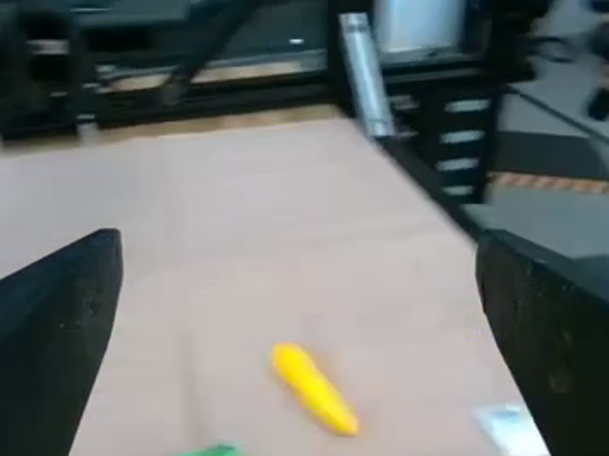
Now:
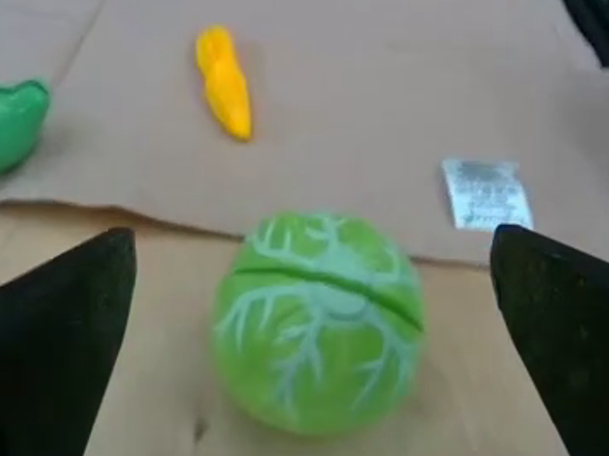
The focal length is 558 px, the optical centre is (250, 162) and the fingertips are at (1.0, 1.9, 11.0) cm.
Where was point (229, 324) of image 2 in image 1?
out of view
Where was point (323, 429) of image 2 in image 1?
out of view
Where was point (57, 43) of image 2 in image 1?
[177, 391]
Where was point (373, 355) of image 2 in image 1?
out of view
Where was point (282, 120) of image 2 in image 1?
[370, 410]
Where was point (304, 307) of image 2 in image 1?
out of view
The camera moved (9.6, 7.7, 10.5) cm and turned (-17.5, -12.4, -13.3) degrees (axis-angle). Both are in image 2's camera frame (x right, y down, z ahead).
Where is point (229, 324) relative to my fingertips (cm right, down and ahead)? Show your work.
Match in image 1: out of view, so can't triangulate
Estimated depth ≈ 11.7 cm
Right of the camera = (x - centre x) · depth / focal length = (229 - 250) · 11.7 / 558 = -0.4 cm
Down from the camera = (y - centre y) · depth / focal length = (324 - 162) · 11.7 / 558 = 3.4 cm
Offset = (right, down, depth) - fingertips = (-0.4, 3.4, 11.7) - (1.0, 1.9, 11.0) = (-1.4, 1.5, 0.7) cm
Between the fingers? maybe
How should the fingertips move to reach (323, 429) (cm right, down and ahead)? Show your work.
Match in image 1: out of view, so can't triangulate
Estimated depth ≈ 11.3 cm
Right of the camera = (x - centre x) · depth / focal length = (323 - 250) · 11.3 / 558 = 1.5 cm
Down from the camera = (y - centre y) · depth / focal length = (429 - 162) · 11.3 / 558 = 5.4 cm
Offset = (right, down, depth) - fingertips = (1.5, 5.4, 11.3) - (1.0, 1.9, 11.0) = (0.5, 3.5, 0.3) cm
Between the fingers? no
